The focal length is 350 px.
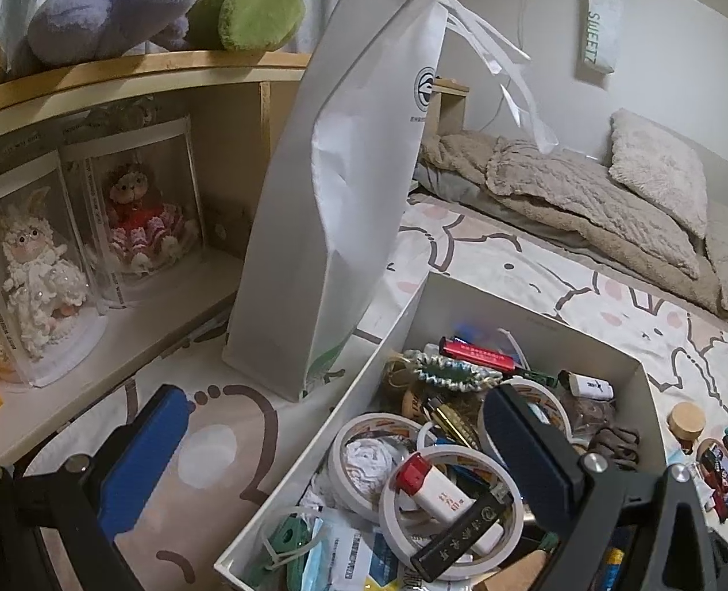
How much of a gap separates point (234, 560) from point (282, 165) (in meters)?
0.224

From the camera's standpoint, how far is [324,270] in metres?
0.239

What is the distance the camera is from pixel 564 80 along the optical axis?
90.2 cm

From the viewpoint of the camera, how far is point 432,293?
34.9 cm

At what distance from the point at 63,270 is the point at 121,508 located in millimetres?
351

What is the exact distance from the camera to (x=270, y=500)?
13.4 cm

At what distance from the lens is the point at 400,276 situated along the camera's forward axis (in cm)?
53.7

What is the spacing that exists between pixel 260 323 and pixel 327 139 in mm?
163

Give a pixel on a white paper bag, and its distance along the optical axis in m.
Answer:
(342, 204), 0.237 m

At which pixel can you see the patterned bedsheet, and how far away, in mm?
(222, 445), 262 mm

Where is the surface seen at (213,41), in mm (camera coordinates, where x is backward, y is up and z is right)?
(-254, 249, -141)

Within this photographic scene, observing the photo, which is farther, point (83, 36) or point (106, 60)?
point (106, 60)

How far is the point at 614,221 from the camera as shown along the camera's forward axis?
70.4cm

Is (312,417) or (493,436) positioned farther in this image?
(312,417)

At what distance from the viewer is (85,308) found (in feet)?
1.044

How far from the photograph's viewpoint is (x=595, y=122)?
918mm

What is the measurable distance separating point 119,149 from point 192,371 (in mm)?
244

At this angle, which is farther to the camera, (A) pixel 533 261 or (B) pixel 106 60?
(A) pixel 533 261

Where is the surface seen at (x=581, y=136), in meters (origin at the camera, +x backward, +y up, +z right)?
(-0.969, 0.541, 0.774)
